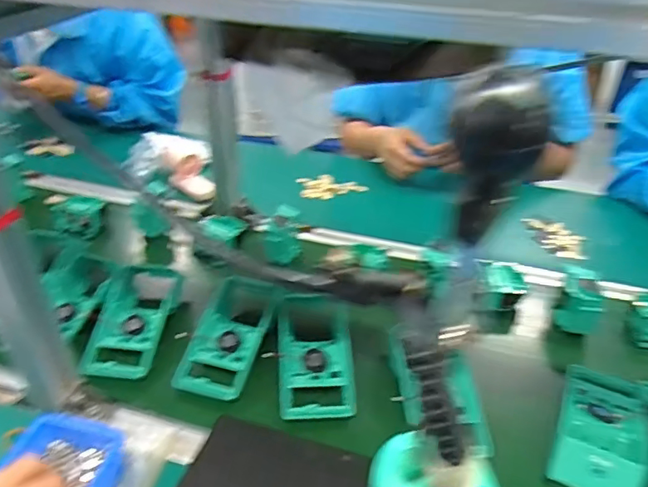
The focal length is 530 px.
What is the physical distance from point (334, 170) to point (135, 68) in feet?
1.762

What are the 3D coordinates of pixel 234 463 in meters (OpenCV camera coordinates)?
(-0.093, 0.229, 0.539)

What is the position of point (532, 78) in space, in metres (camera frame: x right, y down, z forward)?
(0.424, -0.335, 1.100)

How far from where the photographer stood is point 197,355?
649 mm

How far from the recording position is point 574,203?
1087mm

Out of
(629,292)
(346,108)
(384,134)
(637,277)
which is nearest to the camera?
(629,292)

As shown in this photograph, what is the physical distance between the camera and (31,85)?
1140 mm

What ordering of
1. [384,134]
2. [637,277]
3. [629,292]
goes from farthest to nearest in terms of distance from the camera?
1. [384,134]
2. [637,277]
3. [629,292]

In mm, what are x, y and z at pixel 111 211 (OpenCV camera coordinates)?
(-366, -55, 905)

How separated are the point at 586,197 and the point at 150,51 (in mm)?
1020

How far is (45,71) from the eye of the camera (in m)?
1.154

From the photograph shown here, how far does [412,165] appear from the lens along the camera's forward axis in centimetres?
102.9

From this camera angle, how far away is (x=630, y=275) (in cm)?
91.1

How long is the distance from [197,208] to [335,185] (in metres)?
0.277

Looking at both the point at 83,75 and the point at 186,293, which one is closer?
the point at 186,293

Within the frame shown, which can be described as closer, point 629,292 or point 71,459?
point 71,459

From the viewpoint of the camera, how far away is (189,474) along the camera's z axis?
51.4 cm

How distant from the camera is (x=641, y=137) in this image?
3.360 ft

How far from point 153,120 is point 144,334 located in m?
0.767

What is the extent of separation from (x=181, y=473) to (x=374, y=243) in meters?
0.473

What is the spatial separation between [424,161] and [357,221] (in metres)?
0.224

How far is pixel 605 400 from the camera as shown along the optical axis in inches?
24.25

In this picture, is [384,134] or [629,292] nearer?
[629,292]
